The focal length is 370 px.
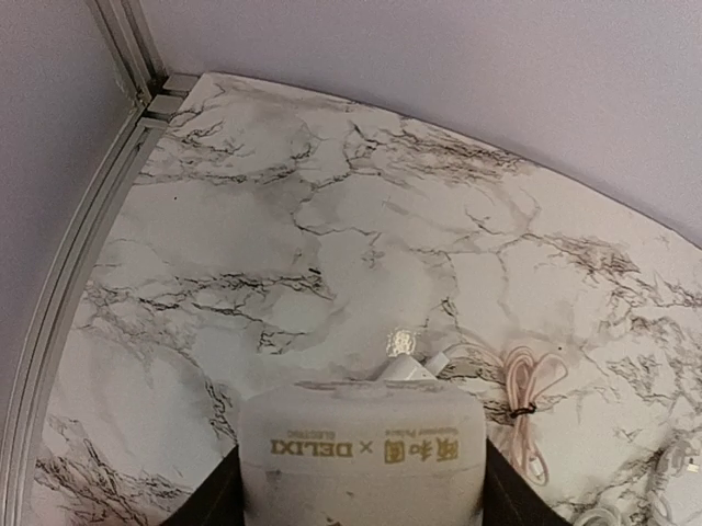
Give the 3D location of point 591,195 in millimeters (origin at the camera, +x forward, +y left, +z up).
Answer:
(292, -216, 69)

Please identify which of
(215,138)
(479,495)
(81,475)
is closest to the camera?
(479,495)

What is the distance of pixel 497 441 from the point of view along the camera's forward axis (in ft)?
0.719

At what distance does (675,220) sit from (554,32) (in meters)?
0.260

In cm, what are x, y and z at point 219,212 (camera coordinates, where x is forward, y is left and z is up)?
(24.6, 9.7, 4.1)

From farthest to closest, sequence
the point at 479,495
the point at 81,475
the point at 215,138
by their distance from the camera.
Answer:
the point at 215,138
the point at 81,475
the point at 479,495

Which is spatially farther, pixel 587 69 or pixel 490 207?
pixel 490 207

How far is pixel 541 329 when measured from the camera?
24.7 cm

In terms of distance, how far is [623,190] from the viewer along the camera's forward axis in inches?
11.40

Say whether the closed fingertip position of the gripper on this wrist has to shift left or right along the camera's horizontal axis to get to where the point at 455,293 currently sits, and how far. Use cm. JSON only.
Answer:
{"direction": "right", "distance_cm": 6.6}

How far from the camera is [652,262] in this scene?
0.281m

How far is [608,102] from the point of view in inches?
8.37

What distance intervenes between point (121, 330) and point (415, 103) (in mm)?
280

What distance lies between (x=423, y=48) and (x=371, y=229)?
0.449 ft

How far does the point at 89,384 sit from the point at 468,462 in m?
0.246

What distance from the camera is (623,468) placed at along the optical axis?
0.719 feet

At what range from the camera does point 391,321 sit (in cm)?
23.6

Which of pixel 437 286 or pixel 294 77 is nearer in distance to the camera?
pixel 437 286

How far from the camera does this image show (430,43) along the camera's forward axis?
222 mm

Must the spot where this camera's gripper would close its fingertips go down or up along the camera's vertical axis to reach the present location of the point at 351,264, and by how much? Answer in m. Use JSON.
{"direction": "up", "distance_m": 0.057}

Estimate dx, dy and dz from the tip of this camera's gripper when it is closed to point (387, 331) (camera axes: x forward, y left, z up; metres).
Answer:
(0.141, -0.018, 0.014)

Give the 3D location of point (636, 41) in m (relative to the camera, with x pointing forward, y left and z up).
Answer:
(0.159, -0.178, 0.147)

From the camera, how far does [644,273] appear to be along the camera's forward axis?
27.6cm

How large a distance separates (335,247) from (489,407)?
0.492 feet

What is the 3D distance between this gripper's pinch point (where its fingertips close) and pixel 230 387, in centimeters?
14.5

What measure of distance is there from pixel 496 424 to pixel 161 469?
0.221 m
